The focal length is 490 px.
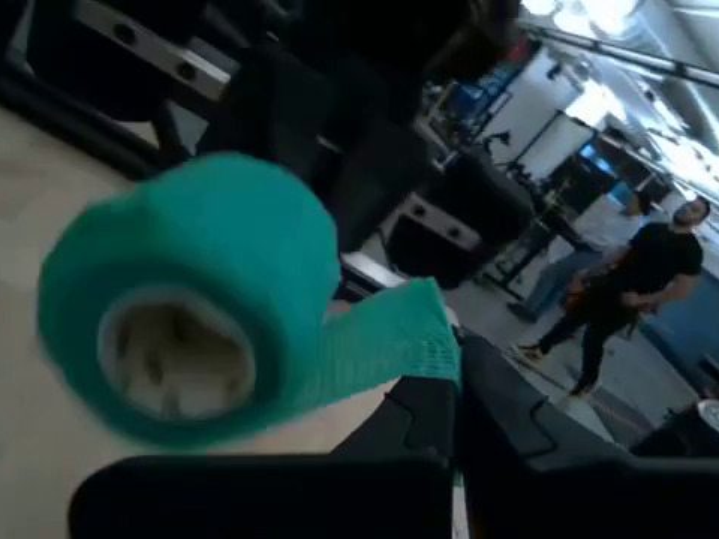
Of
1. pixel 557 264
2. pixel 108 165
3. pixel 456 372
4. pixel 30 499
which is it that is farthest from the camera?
pixel 557 264

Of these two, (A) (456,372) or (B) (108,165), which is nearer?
(A) (456,372)

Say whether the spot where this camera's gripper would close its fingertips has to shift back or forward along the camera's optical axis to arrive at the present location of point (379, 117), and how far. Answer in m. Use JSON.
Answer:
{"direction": "forward", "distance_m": 0.079}

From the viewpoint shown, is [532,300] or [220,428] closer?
[220,428]

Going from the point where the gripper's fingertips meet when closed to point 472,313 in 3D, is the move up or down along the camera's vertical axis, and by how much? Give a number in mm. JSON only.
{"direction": "down", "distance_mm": 331}

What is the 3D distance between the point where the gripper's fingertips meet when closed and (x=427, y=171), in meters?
0.097

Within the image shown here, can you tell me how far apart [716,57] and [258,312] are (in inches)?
215.63

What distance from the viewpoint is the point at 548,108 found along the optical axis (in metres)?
4.840

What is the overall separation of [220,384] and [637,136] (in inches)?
219.80

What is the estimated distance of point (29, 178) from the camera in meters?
0.474

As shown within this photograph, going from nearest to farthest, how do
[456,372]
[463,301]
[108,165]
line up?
1. [456,372]
2. [108,165]
3. [463,301]

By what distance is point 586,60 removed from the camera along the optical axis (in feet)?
15.596

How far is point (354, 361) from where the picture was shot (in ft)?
0.333

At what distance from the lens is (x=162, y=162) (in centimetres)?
57.9

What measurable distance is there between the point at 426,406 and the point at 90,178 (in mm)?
557

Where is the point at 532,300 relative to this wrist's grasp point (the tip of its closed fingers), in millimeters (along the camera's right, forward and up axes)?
(1577, 4262, -265)

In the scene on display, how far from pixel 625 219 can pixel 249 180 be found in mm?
4757

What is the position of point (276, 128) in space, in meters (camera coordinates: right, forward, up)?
(-0.026, 0.160, 0.045)

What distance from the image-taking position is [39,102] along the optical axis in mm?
549

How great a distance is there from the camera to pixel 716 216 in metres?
4.407

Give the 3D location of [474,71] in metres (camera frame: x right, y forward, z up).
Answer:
(0.044, 0.185, 0.077)

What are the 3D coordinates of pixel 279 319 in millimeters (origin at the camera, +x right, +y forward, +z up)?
(-14, 89, -9)

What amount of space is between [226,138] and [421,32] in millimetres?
80

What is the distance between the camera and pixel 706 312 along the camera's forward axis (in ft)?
13.827

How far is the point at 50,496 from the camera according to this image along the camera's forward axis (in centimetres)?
28.1
